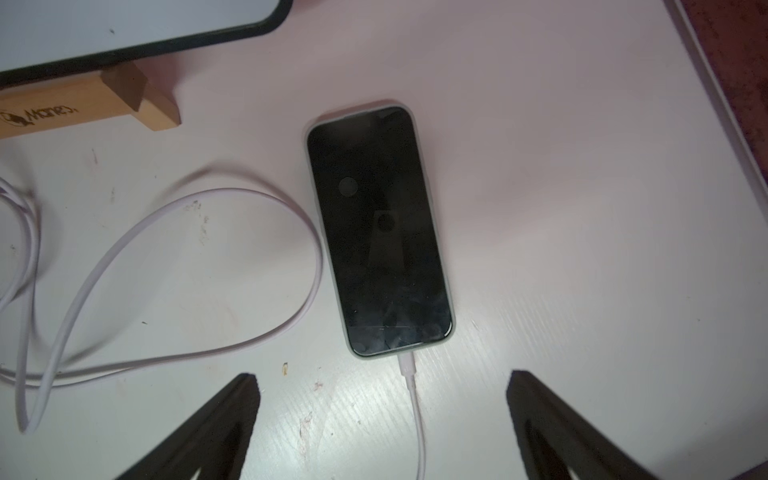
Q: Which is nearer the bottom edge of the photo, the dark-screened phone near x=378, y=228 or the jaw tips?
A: The jaw tips are closer to the bottom edge than the dark-screened phone near x=378, y=228.
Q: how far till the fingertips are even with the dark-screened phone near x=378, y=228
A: Approximately 9.8 centimeters.
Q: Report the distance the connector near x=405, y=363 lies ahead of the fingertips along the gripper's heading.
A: Looks like 6.9 centimeters.
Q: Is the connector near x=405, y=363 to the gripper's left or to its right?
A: From what I can see, right.
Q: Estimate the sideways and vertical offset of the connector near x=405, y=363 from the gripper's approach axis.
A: It's 1.7 centimeters right and 7.0 centimeters down.
